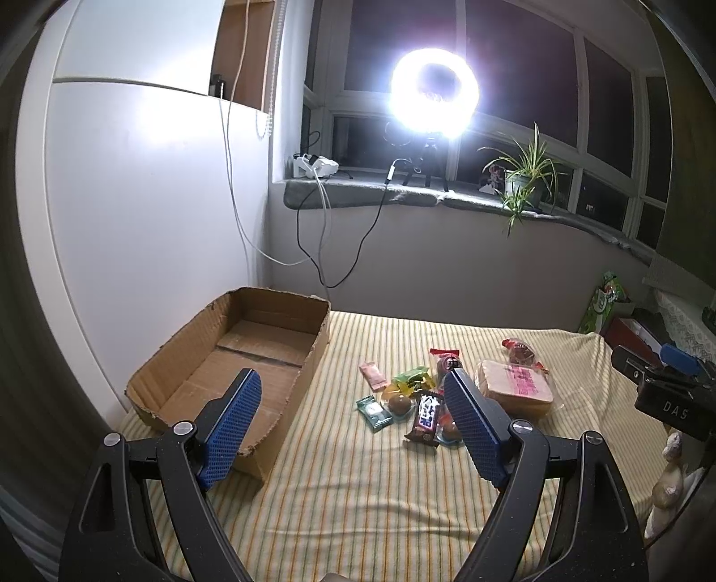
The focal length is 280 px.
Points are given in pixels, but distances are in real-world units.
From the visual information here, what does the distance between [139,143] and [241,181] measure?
1.081 ft

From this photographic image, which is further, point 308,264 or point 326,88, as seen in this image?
point 326,88

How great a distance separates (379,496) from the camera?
8.12 inches

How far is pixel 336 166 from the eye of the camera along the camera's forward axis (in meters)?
0.807

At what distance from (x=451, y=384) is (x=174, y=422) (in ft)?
0.989

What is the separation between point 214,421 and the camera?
7.5cm

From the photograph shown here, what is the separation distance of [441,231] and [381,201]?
0.188m

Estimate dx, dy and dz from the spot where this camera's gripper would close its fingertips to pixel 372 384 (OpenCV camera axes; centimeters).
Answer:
(2.6, 7.7, 21.1)

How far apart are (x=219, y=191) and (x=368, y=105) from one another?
1138 millimetres

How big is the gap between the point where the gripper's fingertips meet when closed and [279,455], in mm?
181

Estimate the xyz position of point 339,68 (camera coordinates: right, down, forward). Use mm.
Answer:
(-68, -1207, 1076)

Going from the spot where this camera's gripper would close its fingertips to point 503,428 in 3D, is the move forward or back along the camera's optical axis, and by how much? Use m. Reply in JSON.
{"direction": "back", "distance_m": 0.062}

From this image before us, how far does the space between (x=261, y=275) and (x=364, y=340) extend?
0.448 metres

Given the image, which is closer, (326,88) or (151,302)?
(151,302)

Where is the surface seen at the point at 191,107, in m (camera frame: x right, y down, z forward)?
(-0.256, -0.302, 0.303)

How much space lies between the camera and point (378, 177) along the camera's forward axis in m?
1.009

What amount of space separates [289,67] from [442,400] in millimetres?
946

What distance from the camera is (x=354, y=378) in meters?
0.353

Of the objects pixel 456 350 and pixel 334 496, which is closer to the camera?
pixel 334 496

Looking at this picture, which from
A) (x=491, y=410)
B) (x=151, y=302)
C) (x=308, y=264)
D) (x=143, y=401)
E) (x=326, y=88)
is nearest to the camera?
(x=491, y=410)

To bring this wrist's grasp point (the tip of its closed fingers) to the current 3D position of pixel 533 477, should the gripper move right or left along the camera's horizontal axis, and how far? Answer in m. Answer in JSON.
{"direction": "right", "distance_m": 0.046}

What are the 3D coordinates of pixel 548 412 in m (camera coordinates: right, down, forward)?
(0.251, 0.147, 0.264)

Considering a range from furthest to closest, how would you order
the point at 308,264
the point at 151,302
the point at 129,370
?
the point at 308,264
the point at 151,302
the point at 129,370

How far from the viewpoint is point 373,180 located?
822 millimetres

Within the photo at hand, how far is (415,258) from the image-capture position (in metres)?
0.774

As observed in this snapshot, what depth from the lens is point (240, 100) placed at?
22.43 inches

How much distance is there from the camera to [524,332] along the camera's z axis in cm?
46.0
